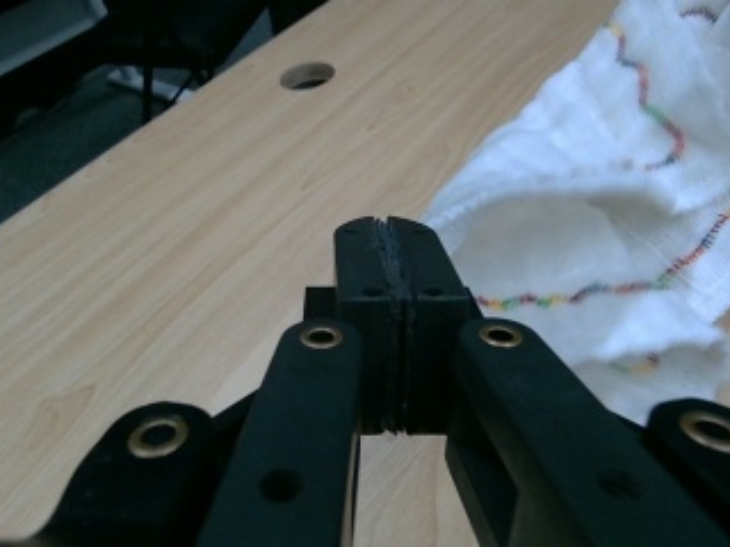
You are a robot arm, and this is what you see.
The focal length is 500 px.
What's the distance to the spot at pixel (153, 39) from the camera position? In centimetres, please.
109.4 cm
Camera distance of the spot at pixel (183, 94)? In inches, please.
63.8 in
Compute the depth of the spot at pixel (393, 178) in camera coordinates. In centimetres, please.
32.8 cm
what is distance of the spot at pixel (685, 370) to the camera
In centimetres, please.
19.8 cm
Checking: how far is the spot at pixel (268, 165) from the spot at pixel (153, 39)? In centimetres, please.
95.5 cm
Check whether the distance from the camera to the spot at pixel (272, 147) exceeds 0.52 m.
nope
